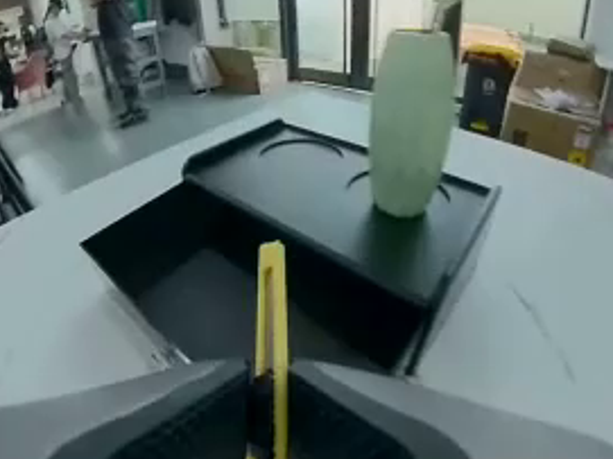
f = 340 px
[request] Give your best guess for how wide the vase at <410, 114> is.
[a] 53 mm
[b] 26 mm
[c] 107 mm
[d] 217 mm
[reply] a
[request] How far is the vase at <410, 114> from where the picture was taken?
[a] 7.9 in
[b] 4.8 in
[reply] a
